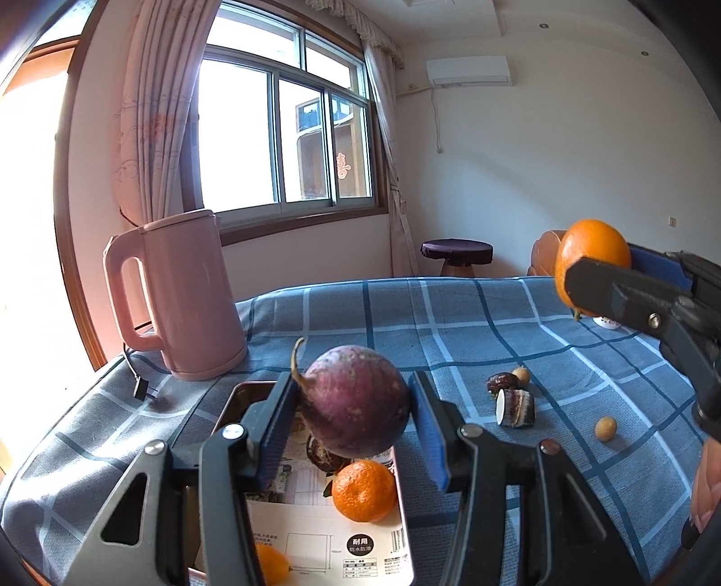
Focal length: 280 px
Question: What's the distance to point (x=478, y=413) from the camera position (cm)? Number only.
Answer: 25.3

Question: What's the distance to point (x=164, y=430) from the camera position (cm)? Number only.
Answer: 22.7

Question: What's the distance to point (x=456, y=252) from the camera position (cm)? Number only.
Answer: 194.5

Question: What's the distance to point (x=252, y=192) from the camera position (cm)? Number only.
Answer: 130.3

